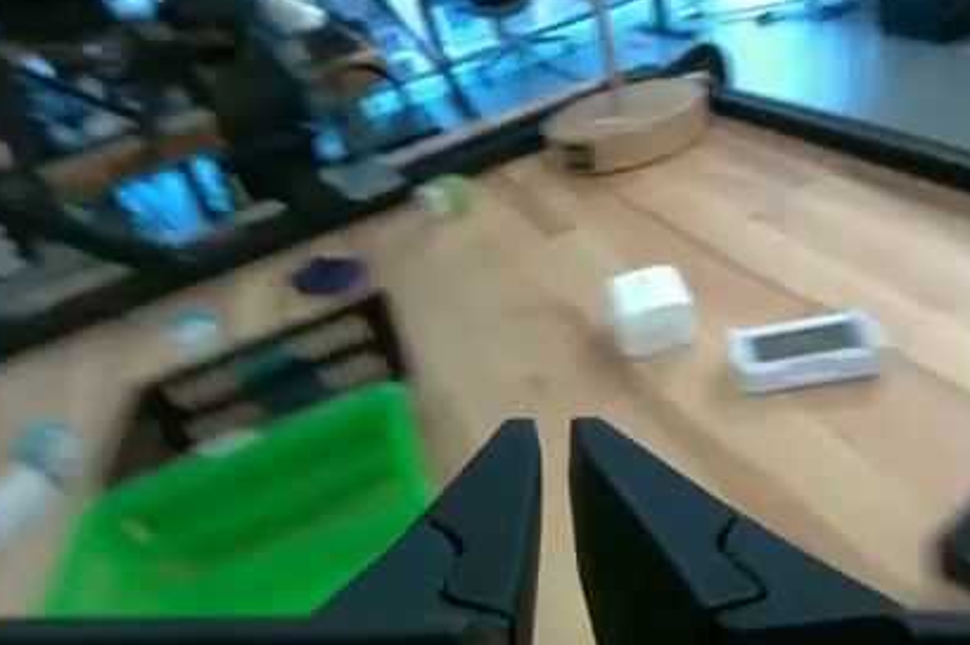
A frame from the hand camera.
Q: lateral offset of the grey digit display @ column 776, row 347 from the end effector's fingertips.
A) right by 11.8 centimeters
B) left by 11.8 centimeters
A)
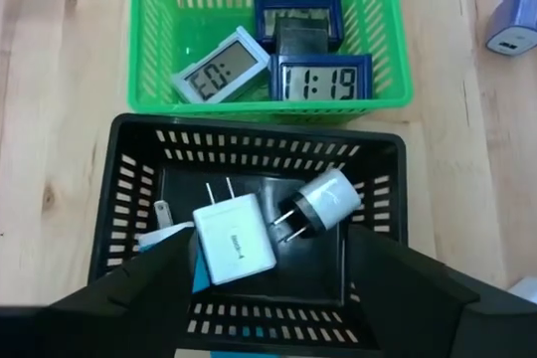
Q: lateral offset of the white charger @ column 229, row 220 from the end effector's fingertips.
left by 1.9 centimeters
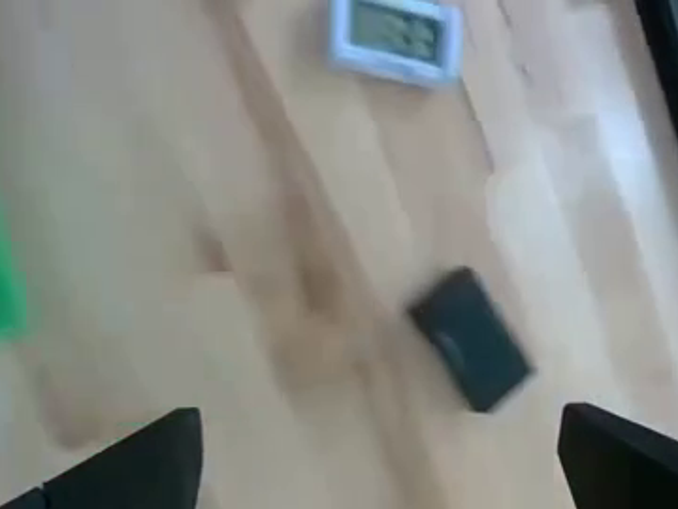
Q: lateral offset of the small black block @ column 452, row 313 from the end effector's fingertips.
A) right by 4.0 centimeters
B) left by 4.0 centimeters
A)
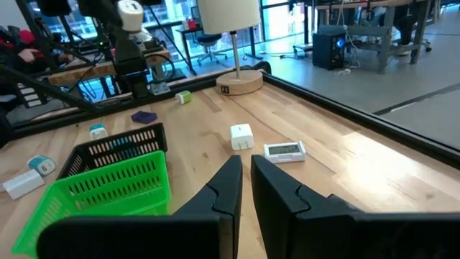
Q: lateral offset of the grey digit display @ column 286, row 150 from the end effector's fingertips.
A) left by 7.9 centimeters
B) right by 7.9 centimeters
B)
